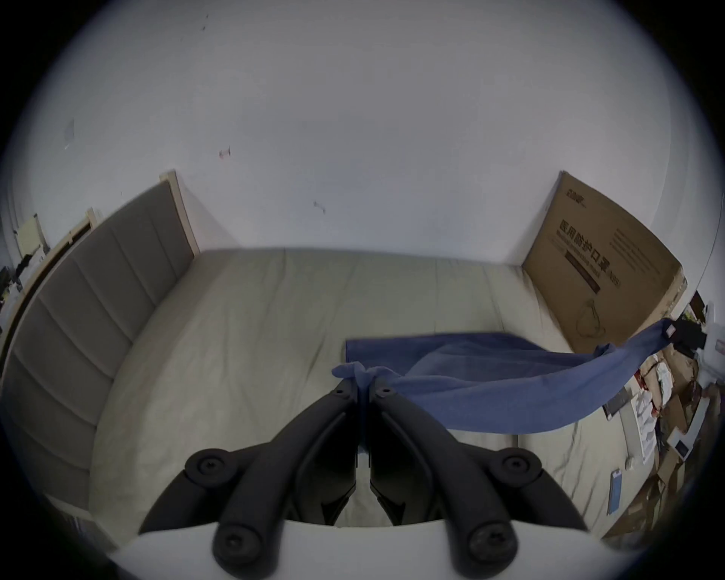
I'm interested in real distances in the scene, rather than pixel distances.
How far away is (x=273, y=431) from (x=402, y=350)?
1.115 ft

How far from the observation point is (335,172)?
0.622 m

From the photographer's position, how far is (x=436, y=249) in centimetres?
82.0

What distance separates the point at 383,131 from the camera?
530mm

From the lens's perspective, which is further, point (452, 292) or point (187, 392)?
point (452, 292)

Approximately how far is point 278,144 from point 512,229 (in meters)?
0.944

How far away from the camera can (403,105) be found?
1.536 ft

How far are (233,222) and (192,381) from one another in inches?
23.91

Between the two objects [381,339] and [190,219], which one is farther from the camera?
[190,219]

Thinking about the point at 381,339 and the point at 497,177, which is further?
the point at 497,177

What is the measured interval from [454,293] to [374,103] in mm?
649

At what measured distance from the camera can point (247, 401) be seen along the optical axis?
0.370m

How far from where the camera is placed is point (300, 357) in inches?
18.36

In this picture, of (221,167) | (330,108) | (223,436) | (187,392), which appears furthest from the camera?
(221,167)

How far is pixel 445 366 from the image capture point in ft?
1.512

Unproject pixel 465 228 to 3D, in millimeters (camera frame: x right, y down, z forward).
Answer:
(400, -245, 753)

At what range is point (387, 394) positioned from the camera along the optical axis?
8.8cm

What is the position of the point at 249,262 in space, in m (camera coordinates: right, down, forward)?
(-0.422, -0.107, 0.723)

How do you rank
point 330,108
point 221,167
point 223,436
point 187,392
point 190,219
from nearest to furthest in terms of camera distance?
point 223,436, point 187,392, point 330,108, point 221,167, point 190,219

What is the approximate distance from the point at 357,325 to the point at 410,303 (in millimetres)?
181

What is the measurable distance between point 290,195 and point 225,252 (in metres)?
0.378

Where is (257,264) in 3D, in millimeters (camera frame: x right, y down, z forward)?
(-381, -95, 715)

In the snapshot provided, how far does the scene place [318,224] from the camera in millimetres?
750
